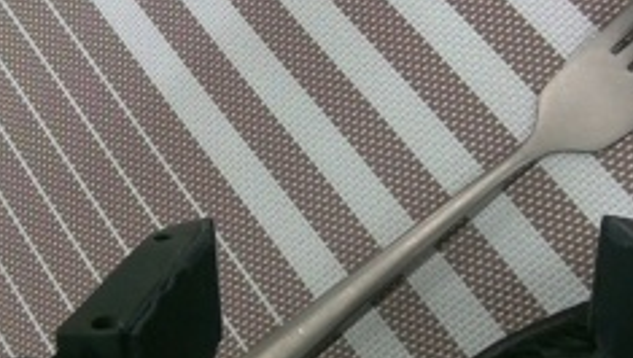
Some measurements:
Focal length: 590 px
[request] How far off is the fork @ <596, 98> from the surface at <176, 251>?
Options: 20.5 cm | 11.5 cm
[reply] 11.5 cm
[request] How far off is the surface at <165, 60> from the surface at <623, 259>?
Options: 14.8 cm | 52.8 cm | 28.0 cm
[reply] 14.8 cm
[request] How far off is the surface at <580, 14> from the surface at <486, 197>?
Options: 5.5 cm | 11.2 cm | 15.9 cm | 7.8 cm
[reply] 5.5 cm
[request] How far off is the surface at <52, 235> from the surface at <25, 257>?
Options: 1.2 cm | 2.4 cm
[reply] 1.2 cm
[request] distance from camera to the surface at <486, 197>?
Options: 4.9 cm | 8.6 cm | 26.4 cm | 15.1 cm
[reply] 15.1 cm
